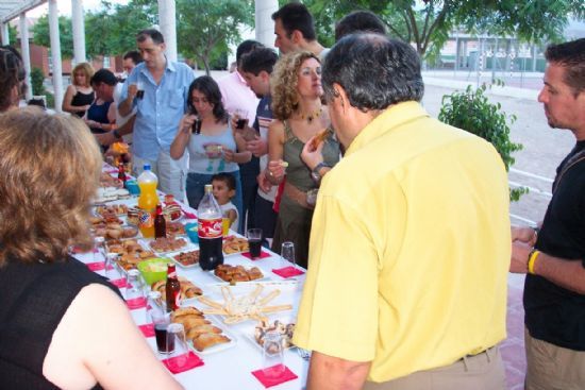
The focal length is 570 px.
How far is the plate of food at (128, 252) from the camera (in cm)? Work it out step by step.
Opposite edges: (109, 252), (154, 252)
True size: about 21.6 cm
Size in pixels = 154 - 109 = 45 px
Depth = focal length * true size / size in pixels = 570 * 21.6 / 45 = 273.6 cm
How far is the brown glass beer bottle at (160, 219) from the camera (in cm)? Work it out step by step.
Opposite edges: (159, 204), (160, 238)
True size: about 18.1 cm
Size in pixels = sqrt((160 - 159)^2 + (238 - 204)^2) = 34 px
Depth = focal length * true size / size in pixels = 570 * 18.1 / 34 = 303.4 cm
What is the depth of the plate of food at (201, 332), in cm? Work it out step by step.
Opposite edges: (179, 308), (221, 348)
True size: about 19.1 cm
Size in pixels = sqrt((221 - 179)^2 + (348 - 308)^2) = 58 px
Depth = focal length * true size / size in pixels = 570 * 19.1 / 58 = 187.7 cm
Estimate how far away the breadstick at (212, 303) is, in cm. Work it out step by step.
Opposite edges: (197, 297), (223, 308)
True size: about 10.3 cm
Size in pixels = sqrt((223 - 197)^2 + (308 - 297)^2) = 28 px
Depth = focal length * true size / size in pixels = 570 * 10.3 / 28 = 209.7 cm
